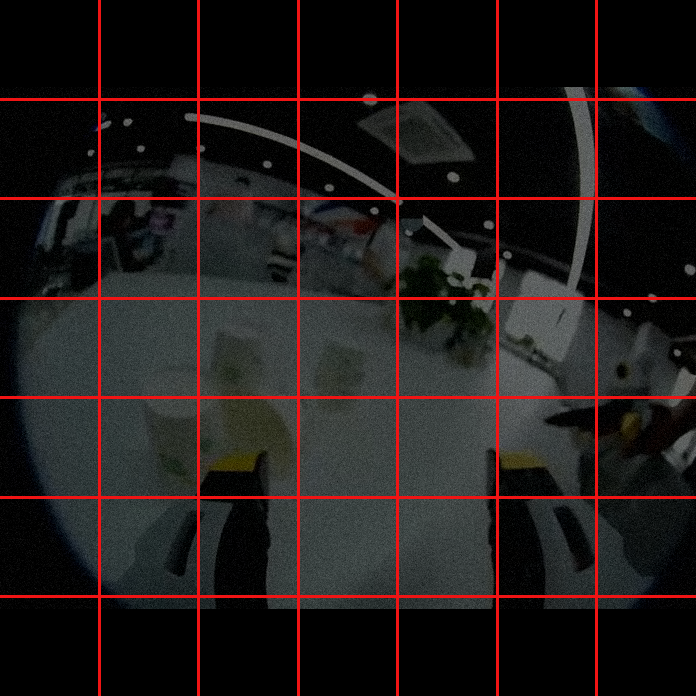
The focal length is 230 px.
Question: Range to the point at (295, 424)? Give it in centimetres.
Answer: 15.5

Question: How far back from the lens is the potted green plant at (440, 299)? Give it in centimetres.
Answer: 67.3

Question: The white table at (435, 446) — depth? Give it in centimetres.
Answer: 27.1

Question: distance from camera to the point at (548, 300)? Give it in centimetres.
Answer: 398.0

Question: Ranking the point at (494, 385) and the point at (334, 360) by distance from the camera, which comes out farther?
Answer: point at (494, 385)

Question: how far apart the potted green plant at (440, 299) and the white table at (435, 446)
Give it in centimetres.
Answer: 50.9

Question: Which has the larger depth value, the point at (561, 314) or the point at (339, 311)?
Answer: point at (561, 314)

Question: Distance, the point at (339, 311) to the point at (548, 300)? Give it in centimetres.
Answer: 524.1

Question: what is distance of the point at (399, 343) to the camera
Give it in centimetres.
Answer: 70.0

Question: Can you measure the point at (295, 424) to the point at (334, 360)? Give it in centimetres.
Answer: 11.5

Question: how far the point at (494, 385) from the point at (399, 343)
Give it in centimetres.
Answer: 32.2

